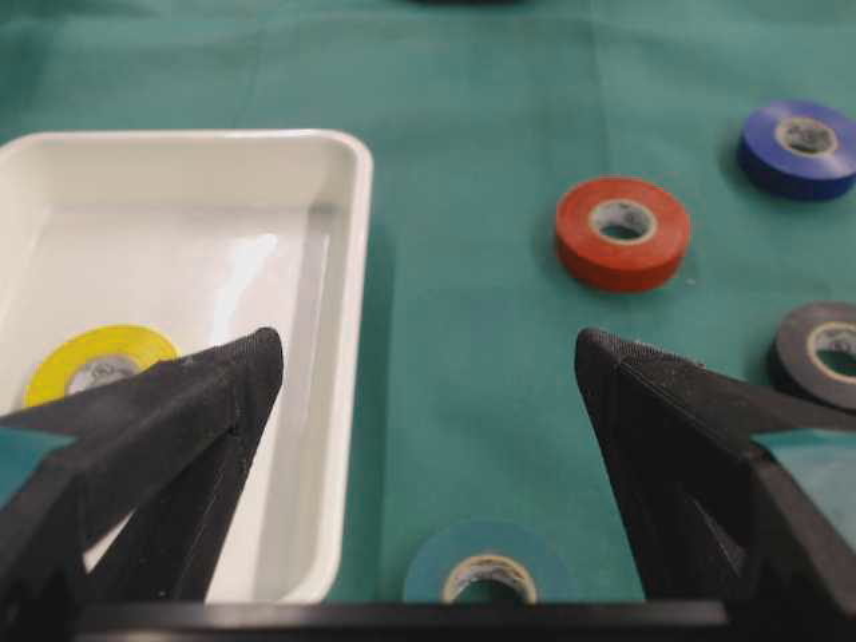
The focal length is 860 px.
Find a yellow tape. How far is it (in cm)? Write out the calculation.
Position in the image: (135, 344)
Opposite edges: (32, 378), (160, 336)
Size in pixels = √((160 - 32)² + (378 - 336)²) = 135 px
Real size ≈ 6.4 cm
Distance = focal length × real size / size in pixels = 860 × 6.4 / 135 = 40.8 cm
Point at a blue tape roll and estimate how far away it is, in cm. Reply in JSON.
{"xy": [797, 143], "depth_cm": 54.1}
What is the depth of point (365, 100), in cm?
59.7
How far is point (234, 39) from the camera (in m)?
0.648
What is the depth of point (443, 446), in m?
0.416
